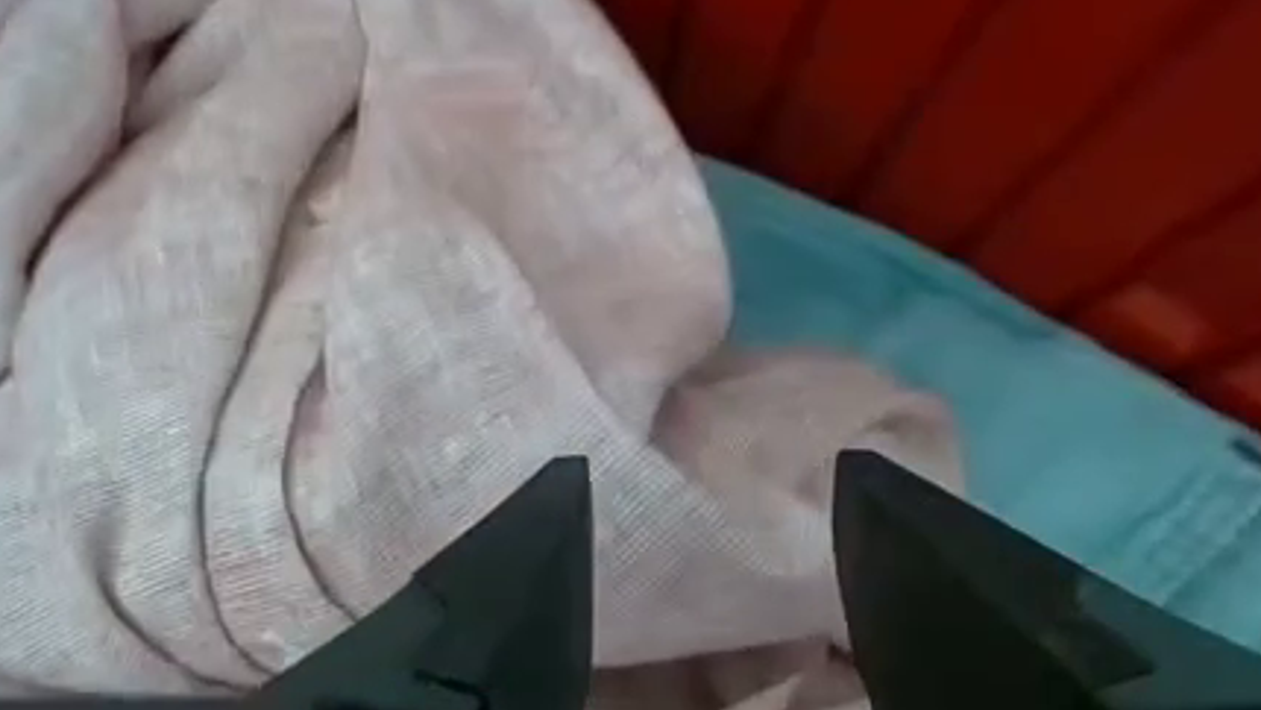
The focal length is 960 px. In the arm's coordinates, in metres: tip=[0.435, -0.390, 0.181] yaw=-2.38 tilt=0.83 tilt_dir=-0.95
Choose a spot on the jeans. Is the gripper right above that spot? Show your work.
Jeans: pixel (1054, 438)
Spot straight below the gripper: (645, 583)
Gap right in the image ≈ 0.113 m
Gap up in the image ≈ 0.051 m
Image right, in the arm's axes = (cos(yaw), sin(yaw)) = (cos(-2.38), sin(-2.38)) = (-0.724, -0.690)
Image up, in the arm's axes = (-sin(yaw), cos(yaw)) = (0.690, -0.724)
Move = gap right × image right + gap up × image up = 0.113 × (-0.724, -0.690) + 0.051 × (0.690, -0.724) = (-0.047, -0.115) m
Goal = tip + move = (0.435, -0.390) + (-0.047, -0.115) = (0.388, -0.505) m
Distance to move = √((-0.047)² + (-0.115)²) = 0.124 m
Lined up (within 0.02 m)? 0.124 ≥ 0.02, so no
